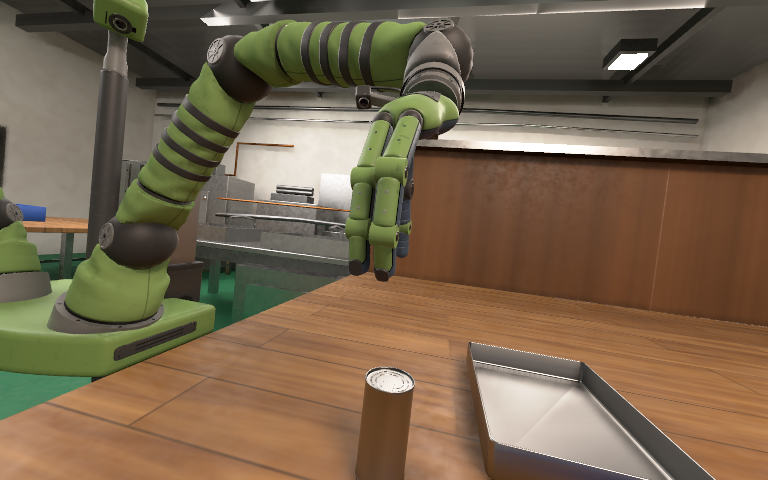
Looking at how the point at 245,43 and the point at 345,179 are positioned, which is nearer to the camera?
the point at 245,43

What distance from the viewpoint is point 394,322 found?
957 mm

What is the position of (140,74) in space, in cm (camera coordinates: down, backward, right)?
(-412.4, -710.6, -606.8)

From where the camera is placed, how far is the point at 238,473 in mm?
332

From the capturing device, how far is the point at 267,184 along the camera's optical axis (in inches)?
276.39

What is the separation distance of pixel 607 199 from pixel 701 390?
1.38 m

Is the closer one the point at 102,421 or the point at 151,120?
the point at 102,421

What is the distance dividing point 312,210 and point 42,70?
5858mm

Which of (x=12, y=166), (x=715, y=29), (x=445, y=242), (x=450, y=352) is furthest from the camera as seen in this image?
(x=12, y=166)

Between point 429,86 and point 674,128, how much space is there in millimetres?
7711

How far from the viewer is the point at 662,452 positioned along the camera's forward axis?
413mm

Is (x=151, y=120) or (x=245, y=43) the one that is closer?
(x=245, y=43)

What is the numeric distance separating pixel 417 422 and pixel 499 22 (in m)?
5.37

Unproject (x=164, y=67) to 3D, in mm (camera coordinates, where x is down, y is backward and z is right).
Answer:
(-3696, -6109, -4703)

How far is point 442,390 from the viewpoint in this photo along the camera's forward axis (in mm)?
562

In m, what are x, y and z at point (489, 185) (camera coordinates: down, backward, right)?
(-0.362, -1.893, 0.700)

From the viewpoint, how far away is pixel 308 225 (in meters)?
5.56

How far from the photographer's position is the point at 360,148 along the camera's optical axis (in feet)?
21.52

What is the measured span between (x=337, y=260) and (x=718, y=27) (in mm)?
5956

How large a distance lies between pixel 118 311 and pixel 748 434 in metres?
1.21

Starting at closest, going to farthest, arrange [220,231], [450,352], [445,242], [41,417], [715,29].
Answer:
[41,417]
[450,352]
[445,242]
[220,231]
[715,29]

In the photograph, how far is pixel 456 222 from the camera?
76.19 inches

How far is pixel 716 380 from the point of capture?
2.500ft
